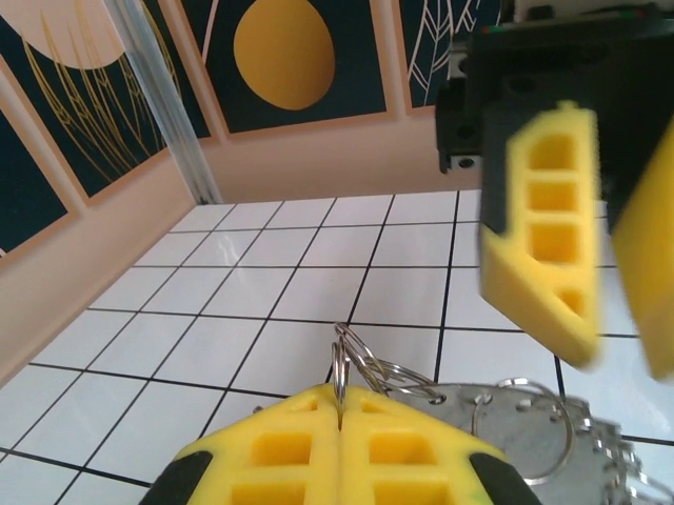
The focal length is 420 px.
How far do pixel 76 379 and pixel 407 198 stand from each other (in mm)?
506

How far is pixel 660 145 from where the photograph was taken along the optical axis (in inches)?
4.22

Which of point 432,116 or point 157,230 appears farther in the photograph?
point 157,230

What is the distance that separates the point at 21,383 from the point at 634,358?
0.64 meters

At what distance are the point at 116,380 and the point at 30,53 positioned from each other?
46.9 cm

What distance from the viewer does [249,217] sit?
72.3 centimetres

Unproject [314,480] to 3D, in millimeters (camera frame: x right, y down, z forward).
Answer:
(-3, 32, 58)

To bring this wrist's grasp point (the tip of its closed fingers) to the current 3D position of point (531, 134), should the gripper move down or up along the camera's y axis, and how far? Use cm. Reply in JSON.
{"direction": "up", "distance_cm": 6.6}

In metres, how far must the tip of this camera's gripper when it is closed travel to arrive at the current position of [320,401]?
0.01

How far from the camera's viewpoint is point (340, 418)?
76 millimetres

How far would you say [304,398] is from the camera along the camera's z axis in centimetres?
8.4

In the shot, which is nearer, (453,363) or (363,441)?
(363,441)

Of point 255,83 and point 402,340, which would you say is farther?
point 255,83

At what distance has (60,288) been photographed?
1.980 ft

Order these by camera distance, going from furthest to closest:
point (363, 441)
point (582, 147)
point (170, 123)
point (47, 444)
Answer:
point (170, 123) → point (47, 444) → point (582, 147) → point (363, 441)

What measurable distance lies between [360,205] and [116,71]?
475 mm

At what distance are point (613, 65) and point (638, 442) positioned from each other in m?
0.29

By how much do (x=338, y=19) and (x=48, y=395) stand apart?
0.63 m

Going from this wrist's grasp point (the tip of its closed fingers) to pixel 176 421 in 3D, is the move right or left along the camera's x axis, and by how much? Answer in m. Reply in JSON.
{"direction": "left", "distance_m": 0.152}

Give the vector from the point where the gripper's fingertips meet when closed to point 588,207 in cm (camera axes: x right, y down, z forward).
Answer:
(6.0, -4.6, 0.7)

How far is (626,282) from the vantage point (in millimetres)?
123

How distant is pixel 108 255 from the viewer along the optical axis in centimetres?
67.9

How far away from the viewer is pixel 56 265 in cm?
59.8

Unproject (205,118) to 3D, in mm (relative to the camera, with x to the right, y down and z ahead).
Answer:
(-247, -261, 793)

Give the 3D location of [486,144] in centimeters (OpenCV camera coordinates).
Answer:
(4.1, -3.0, 11.3)

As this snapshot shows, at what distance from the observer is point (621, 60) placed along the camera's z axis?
112mm

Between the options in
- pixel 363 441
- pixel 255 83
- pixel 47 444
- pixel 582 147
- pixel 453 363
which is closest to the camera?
pixel 363 441
